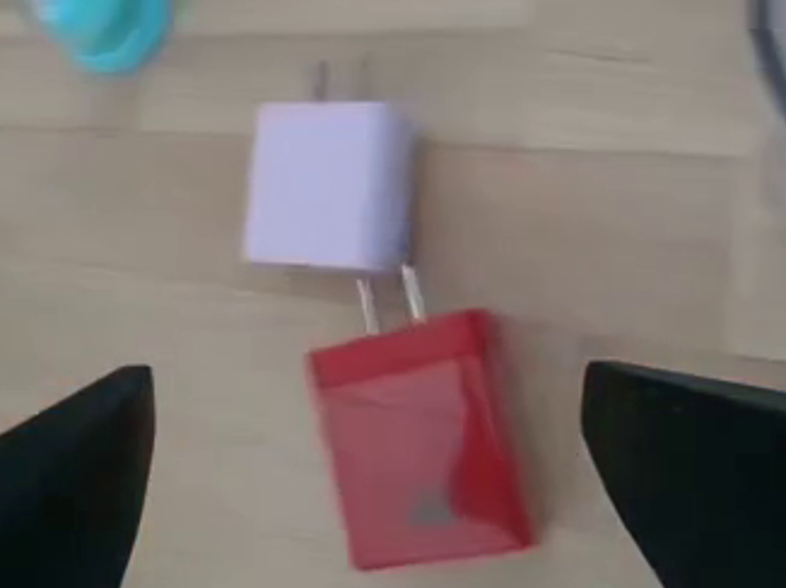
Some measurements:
Edge to edge, the pale pink block @ (333, 186) spans 4 centimeters.
The distance from the camera to the red block @ (427, 437) is 18 centimeters.
